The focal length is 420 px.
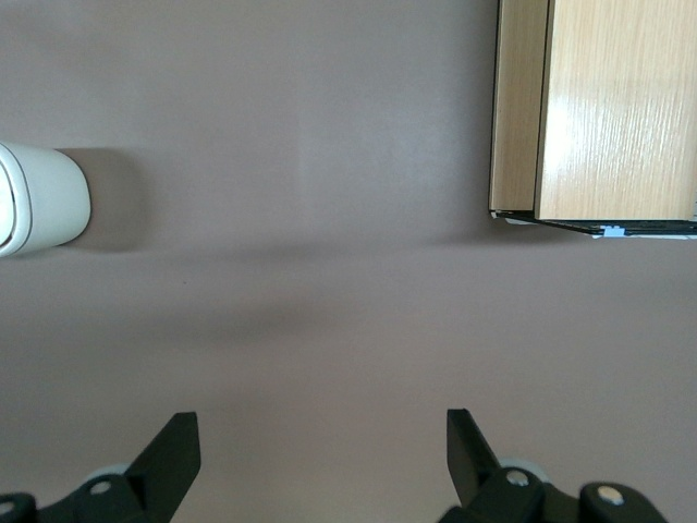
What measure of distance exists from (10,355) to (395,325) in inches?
21.85

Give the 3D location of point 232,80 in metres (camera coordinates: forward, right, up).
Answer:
(0.534, -0.155, 0.233)

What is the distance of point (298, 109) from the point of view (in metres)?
0.541

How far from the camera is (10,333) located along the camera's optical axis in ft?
1.942

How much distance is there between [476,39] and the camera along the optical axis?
20.77 inches

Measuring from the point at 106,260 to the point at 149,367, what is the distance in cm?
16.3

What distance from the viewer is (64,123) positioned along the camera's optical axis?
1.780ft

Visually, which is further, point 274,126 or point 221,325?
point 221,325

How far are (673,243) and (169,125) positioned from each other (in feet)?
2.300

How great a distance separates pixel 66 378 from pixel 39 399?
2.13 inches

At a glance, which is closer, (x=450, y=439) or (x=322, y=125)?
(x=450, y=439)

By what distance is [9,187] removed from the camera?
1.402ft

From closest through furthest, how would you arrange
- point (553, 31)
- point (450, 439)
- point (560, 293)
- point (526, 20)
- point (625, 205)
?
point (450, 439)
point (553, 31)
point (625, 205)
point (526, 20)
point (560, 293)

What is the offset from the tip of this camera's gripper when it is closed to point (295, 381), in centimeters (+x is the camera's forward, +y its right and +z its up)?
(45.2, -7.4, -12.0)

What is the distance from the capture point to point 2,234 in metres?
0.434

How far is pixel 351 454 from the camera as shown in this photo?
0.628 m

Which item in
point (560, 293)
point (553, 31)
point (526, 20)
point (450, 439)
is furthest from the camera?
point (560, 293)

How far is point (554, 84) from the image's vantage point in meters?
0.390

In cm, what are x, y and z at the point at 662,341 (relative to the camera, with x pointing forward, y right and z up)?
(60.0, 44.6, -11.5)

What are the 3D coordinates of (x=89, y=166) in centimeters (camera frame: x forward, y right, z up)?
(55.2, -35.0, 12.8)

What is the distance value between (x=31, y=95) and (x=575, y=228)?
2.159 feet

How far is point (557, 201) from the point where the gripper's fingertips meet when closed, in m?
0.349

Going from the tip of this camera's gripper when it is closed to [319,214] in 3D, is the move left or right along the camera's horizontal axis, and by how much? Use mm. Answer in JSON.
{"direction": "left", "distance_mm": 36}

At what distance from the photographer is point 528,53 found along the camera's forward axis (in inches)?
19.25

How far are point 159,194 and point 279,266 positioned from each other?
0.610ft

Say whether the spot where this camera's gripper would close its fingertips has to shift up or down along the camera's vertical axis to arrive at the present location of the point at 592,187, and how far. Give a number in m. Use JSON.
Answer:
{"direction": "up", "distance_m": 0.126}
